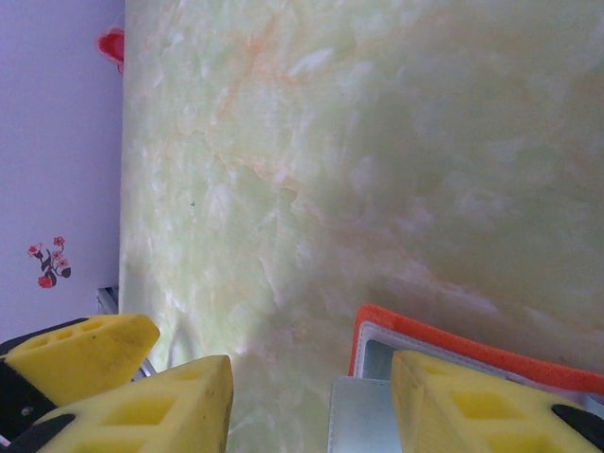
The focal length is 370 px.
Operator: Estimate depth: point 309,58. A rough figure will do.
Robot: 17 centimetres.
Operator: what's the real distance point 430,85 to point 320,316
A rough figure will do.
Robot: 11 centimetres.
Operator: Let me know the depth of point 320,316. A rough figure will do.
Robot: 18 centimetres.
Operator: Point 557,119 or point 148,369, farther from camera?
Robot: Point 148,369.
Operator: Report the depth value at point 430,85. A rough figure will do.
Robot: 13 centimetres.
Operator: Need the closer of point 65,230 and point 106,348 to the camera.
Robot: Point 106,348.
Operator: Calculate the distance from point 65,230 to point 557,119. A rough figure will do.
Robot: 53 centimetres.
